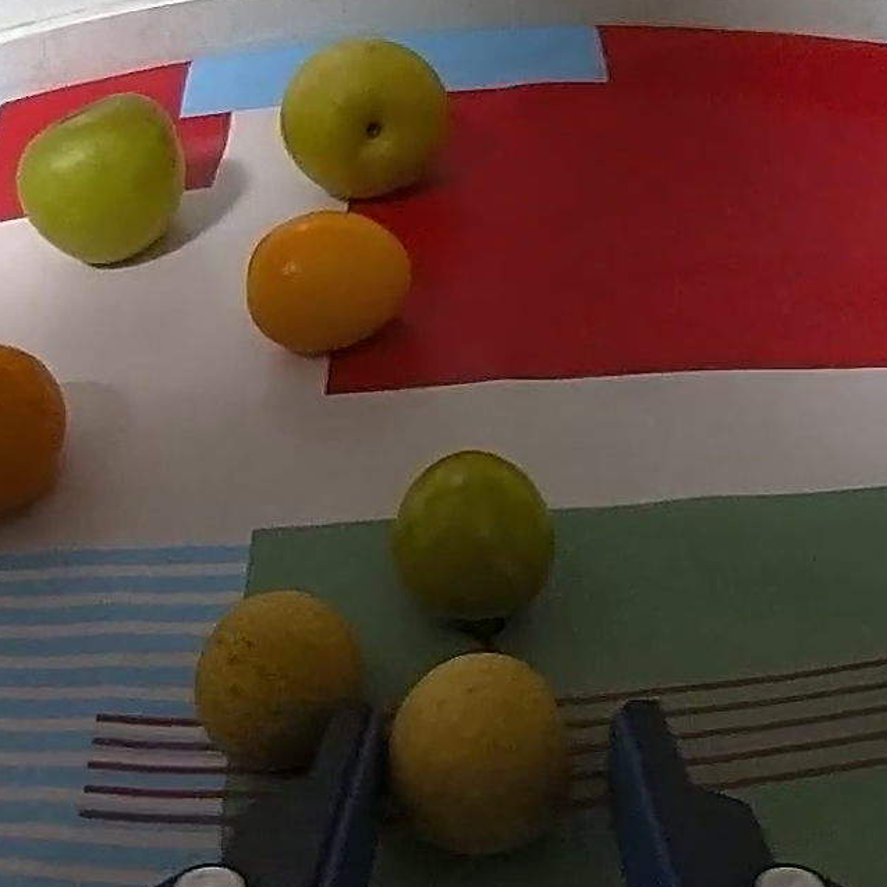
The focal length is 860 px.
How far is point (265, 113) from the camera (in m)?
0.279
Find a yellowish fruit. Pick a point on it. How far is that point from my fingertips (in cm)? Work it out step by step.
Where the fingertips would meet: at (502, 731), depth ≈ 12.9 cm
Yellowish fruit: at (479, 740), depth ≈ 11.2 cm
Ahead = object depth − fingertip depth = 11.2 − 12.9 = -1.7 cm
Right of the fingertips ≈ -0.3 cm
Down from the fingertips ≈ -0.4 cm
Total distance = √(ahead² + right² + down²) = √((-1.7)² + (-0.3)² + (-0.4)²) = 1.8 cm
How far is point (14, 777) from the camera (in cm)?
12.7
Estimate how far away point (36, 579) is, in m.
0.156
